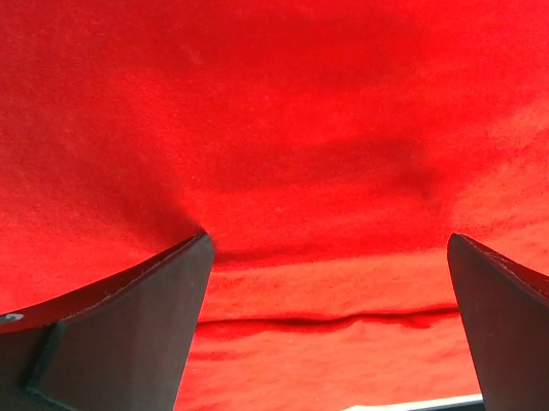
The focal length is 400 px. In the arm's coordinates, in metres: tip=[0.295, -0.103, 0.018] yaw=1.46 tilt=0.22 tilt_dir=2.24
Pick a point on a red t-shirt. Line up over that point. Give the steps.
Red t-shirt: at (330, 98)
Spot straight below the gripper: (317, 241)
Gap right in the picture ≈ 0.004 m
Gap up in the picture ≈ 0.060 m
Picture right, in the arm's axes = (cos(yaw), sin(yaw)) = (cos(1.46), sin(1.46)) = (0.111, 0.994)
Picture up, in the arm's axes = (-sin(yaw), cos(yaw)) = (-0.994, 0.111)
Move = gap right × picture right + gap up × picture up = 0.004 × (0.111, 0.994) + 0.060 × (-0.994, 0.111) = (-0.059, 0.011) m
Goal = tip + move = (0.295, -0.103) + (-0.059, 0.011) = (0.236, -0.092) m
Length of the move = √((-0.059)² + 0.011²) = 0.060 m
Lined up before the move (within 0.02 m)? 0.060 ≥ 0.02, so no
